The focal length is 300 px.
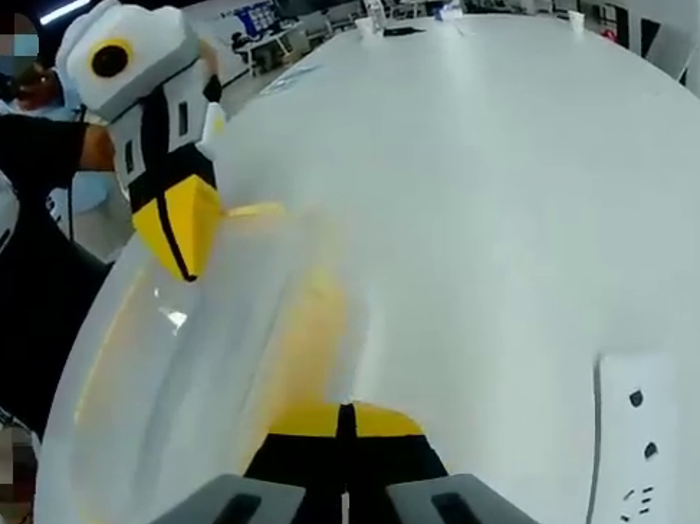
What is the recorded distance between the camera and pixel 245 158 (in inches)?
17.00

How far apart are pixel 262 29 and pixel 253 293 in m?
7.10

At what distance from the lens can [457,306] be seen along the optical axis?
182mm

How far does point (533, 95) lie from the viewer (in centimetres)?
33.5

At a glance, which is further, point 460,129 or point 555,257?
point 460,129

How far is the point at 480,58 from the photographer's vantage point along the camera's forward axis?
490 mm

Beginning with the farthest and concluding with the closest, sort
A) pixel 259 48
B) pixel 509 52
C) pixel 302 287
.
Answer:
pixel 259 48 → pixel 509 52 → pixel 302 287

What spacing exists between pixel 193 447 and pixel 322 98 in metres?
0.57

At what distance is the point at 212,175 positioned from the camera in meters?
0.14

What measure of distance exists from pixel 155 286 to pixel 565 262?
394mm

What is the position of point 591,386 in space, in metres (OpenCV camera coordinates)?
(0.137, 0.068, 0.120)

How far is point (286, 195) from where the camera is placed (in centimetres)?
32.0

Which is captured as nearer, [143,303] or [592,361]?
[592,361]

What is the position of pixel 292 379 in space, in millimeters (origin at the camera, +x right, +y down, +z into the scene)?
(-37, 75, 182)

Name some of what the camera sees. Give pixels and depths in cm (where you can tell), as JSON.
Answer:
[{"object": "strip", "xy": [637, 475]}, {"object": "box", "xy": [212, 369], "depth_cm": 20.4}]

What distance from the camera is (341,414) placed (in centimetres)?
9.6

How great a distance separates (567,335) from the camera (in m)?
0.14

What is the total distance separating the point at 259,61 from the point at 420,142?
6035mm
